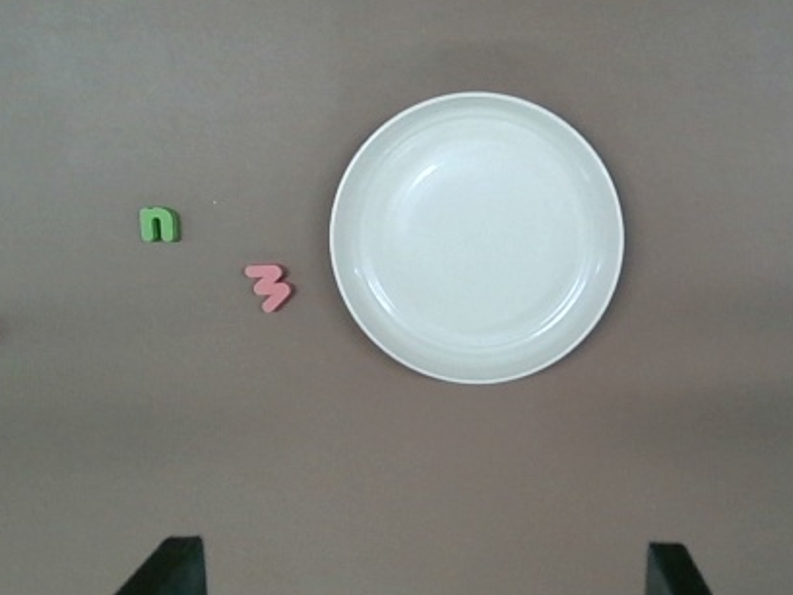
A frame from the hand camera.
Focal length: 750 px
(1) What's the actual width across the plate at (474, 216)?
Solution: 19.9 cm
